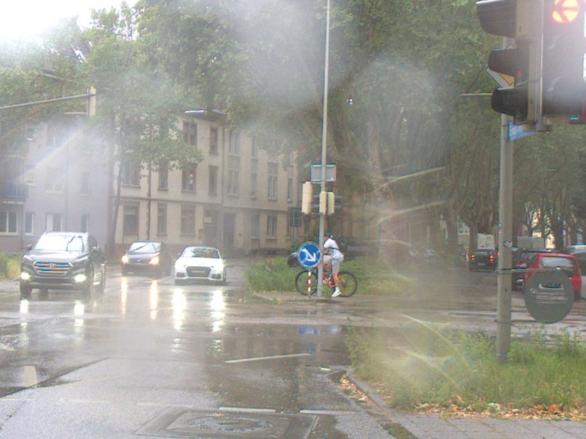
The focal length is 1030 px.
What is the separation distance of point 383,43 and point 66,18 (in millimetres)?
27213

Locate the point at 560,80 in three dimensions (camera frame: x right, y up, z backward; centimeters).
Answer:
(182, 91, -724)

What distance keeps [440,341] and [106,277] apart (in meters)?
19.5

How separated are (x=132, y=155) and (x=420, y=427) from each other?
189 feet

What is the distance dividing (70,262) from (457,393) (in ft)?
58.1

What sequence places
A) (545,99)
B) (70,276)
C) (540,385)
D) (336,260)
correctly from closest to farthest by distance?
(545,99) → (540,385) → (70,276) → (336,260)

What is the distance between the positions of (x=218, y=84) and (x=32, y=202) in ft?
86.3

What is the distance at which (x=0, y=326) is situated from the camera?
29190 millimetres

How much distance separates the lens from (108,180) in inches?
2832

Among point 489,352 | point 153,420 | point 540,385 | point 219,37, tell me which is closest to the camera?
point 153,420

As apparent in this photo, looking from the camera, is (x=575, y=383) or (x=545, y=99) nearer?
(x=545, y=99)

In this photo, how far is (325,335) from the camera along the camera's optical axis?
27.8m

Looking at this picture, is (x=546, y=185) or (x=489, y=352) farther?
(x=489, y=352)

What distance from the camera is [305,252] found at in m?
27.8

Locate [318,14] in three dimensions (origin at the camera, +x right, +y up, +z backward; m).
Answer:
(0.89, 7.08, -37.53)

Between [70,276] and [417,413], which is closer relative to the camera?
[417,413]

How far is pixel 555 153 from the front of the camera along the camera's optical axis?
7461mm

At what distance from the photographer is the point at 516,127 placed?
295 inches

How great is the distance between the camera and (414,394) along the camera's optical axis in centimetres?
947

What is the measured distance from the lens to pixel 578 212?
24.3 ft

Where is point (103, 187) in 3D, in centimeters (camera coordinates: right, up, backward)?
(-1335, 217, -7133)

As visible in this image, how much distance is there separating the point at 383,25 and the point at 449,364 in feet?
92.3

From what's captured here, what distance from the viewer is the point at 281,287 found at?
32.5m
